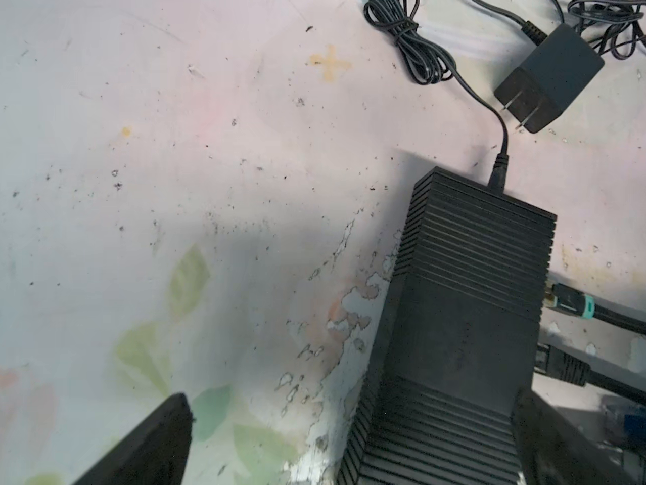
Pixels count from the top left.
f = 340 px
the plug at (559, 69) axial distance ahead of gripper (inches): 5.6
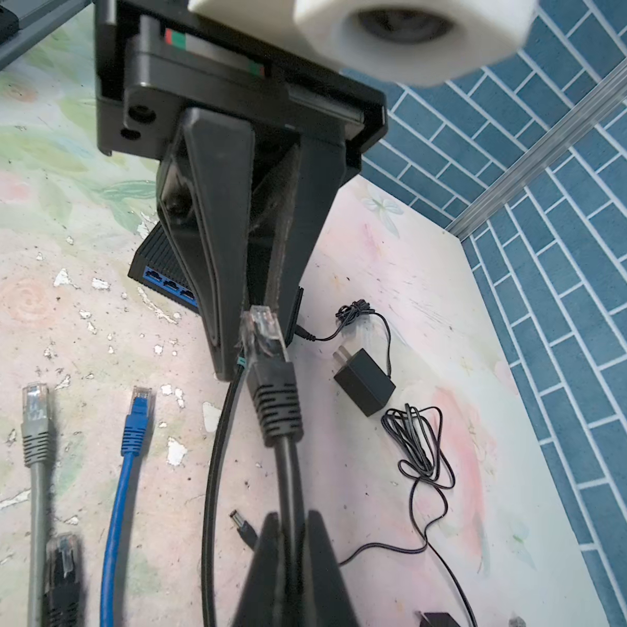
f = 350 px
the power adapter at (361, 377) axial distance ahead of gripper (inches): 8.3
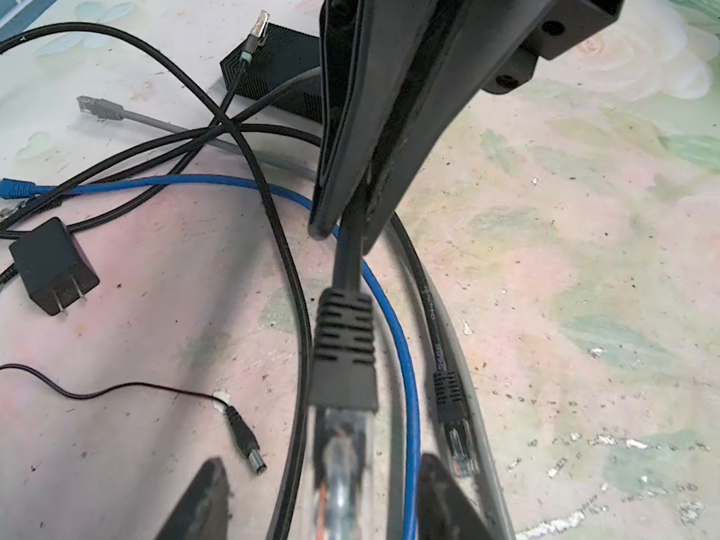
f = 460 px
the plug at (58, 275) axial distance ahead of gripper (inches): 6.9
